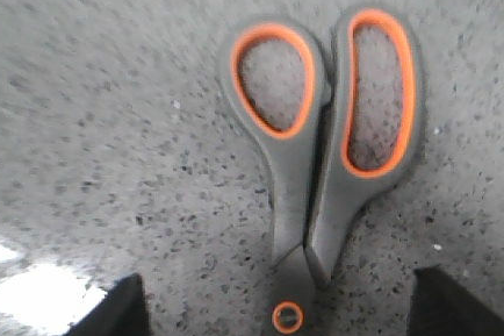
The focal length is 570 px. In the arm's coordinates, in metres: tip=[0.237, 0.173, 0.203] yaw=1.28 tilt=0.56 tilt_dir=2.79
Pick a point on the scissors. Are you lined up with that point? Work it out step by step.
Scissors: at (318, 199)
Where the gripper would land: (279, 300)
Error right in the picture ≈ 0.016 m
Error up in the picture ≈ 0.035 m
Picture right, in the arm's axes = (cos(yaw), sin(yaw)) = (cos(1.28), sin(1.28)) = (0.287, 0.958)
Picture up, in the arm's axes = (-sin(yaw), cos(yaw)) = (-0.958, 0.287)
Move = error right × picture right + error up × picture up = 0.016 × (0.287, 0.958) + 0.035 × (-0.958, 0.287) = (-0.029, 0.025) m
New position = tip + move = (0.237, 0.173) + (-0.029, 0.025) = (0.208, 0.198) m
Distance to move = √((-0.029)² + 0.025²) = 0.038 m
Lined up (within 0.02 m)? 0.038 ≥ 0.02, so no
